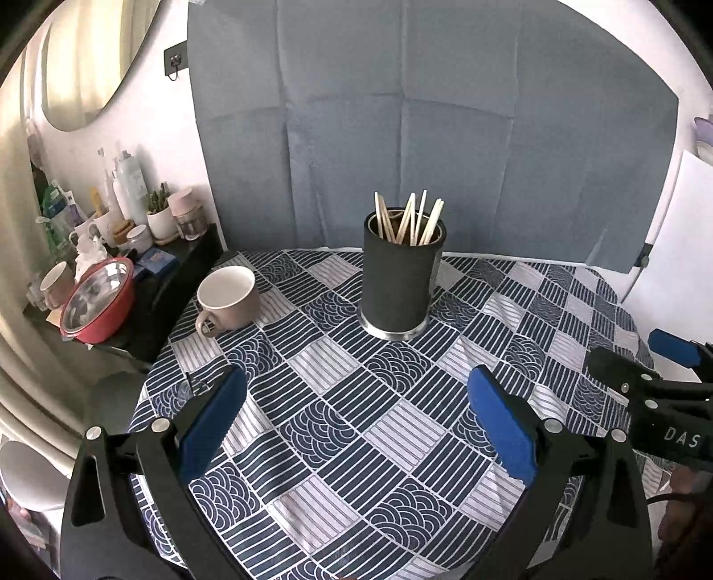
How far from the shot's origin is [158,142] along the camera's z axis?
40.7 cm

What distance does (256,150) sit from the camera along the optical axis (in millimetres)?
438

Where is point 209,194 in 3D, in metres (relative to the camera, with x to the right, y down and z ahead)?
(-0.309, -0.204, 0.498)

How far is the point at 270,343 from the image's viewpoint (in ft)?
1.324

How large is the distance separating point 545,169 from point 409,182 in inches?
11.28

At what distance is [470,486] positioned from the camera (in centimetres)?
24.1

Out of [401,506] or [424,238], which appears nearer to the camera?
[401,506]

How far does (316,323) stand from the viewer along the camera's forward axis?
43.3 cm

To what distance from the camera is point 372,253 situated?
1.116 ft

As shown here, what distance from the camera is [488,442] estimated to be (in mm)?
281

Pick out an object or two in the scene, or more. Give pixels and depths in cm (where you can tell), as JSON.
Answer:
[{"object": "beige mug", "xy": [230, 299]}, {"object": "red bowl", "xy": [98, 304]}, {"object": "grey-blue backdrop", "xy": [424, 134], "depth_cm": 40.5}, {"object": "black cylindrical holder", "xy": [399, 286], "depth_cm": 34.9}]

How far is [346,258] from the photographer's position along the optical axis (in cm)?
56.3

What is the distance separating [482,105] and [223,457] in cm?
64.9

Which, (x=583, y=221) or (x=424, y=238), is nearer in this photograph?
(x=424, y=238)

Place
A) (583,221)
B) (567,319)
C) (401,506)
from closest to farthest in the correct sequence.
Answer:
(401,506)
(567,319)
(583,221)

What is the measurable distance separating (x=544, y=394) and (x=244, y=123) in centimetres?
67.0

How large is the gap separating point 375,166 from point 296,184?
0.151 metres

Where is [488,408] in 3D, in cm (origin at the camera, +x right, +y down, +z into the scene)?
(5.0, 4.4, 8.8)
